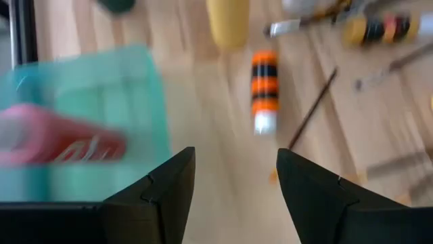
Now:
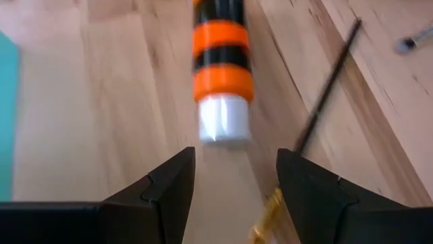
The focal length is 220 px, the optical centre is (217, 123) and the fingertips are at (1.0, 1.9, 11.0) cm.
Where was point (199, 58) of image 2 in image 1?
[255, 94]
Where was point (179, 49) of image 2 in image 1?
[241, 79]
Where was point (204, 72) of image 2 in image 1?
[257, 100]
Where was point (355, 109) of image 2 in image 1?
[326, 118]
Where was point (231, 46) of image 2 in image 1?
[270, 89]
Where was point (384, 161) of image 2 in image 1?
[336, 146]
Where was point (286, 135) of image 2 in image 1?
[291, 128]
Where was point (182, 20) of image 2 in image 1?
[242, 63]
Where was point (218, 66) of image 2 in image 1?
[264, 98]
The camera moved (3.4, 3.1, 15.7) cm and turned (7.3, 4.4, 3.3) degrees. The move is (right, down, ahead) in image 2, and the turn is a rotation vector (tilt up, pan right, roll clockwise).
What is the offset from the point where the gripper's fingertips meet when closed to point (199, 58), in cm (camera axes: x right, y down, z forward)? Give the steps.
Match in image 1: (255, 94)
Lens distortion: small
Without the rotation = (255, 94) rotated by (-7.3, -4.4, -3.3) degrees = (237, 121)
Disparity in y = 121 - 58 = 63 px
Pixels from centre = 121 - 123 = -2 px
Depth = (focal length · move down - pixels from centre · move ahead) / disparity = (220 · 3.1 - (-2) · 15.7) / 63 = (682 - (-31.4)) / 63 = 713.4 / 63 = 11.3 cm
Right of the camera = (x - centre x) · depth / focal length = (199 - 217) · 11.3 / 220 = -0.9 cm
Down from the camera = (y - centre y) · depth / focal length = (58 - 123) · 11.3 / 220 = -3.3 cm
Offset = (right, down, depth) - fingertips = (-0.9, -3.3, 11.3) - (1.0, 1.9, 11.0) = (-1.9, -5.2, 0.3) cm
Is that point where the fingertips would close? no
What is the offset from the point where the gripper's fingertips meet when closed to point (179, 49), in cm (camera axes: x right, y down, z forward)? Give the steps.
Match in image 1: (241, 79)
Lens distortion: small
Without the rotation = (241, 79) rotated by (-7.3, -4.4, -3.3) degrees = (222, 107)
Disparity in y = 107 - 49 = 58 px
Pixels from centre = 107 - 123 = -16 px
Depth = (focal length · move down - pixels from centre · move ahead) / disparity = (220 · 3.1 - (-16) · 15.7) / 58 = (682 - (-251.2)) / 58 = 933.2 / 58 = 16.1 cm
Right of the camera = (x - centre x) · depth / focal length = (179 - 217) · 16.1 / 220 = -2.8 cm
Down from the camera = (y - centre y) · depth / focal length = (49 - 123) · 16.1 / 220 = -5.4 cm
Offset = (right, down, depth) - fingertips = (-2.8, -5.4, 16.1) - (1.0, 1.9, 11.0) = (-3.8, -7.3, 5.1) cm
Is that point where the fingertips would close? no
